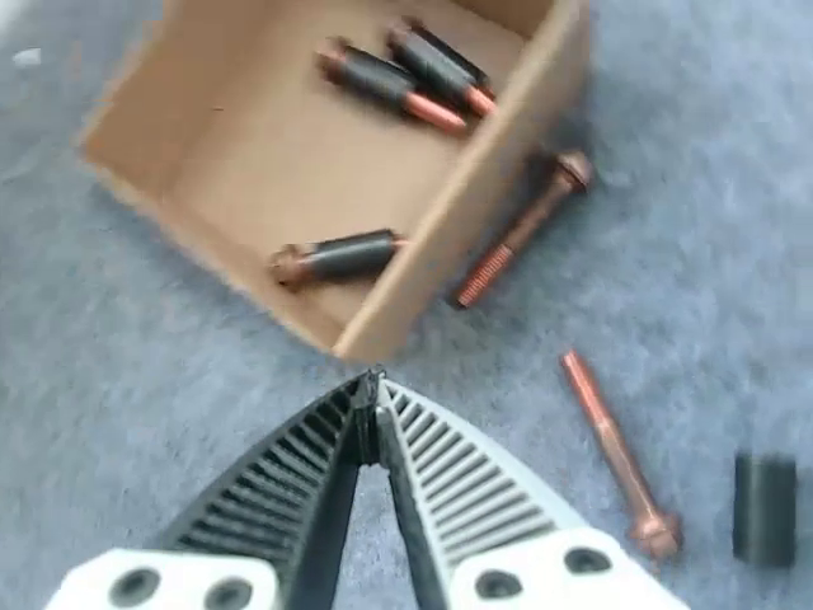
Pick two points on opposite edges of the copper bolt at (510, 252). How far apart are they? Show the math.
Actual span ≈ 7.2 cm
Opposite edges: (471, 305), (584, 155)
Apparent span = sqrt((584 - 471)^2 + (305 - 155)^2) = 188 px
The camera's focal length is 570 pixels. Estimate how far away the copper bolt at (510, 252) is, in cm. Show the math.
Distance = focal length * actual span / apparent span = 570 * 7.2 / 188 = 21.8 cm
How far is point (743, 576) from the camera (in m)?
0.197
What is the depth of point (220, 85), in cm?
27.2
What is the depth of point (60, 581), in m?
0.275
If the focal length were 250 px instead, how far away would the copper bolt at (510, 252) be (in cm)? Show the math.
Distance = focal length * actual span / apparent span = 250 * 7.2 / 188 = 9.6 cm
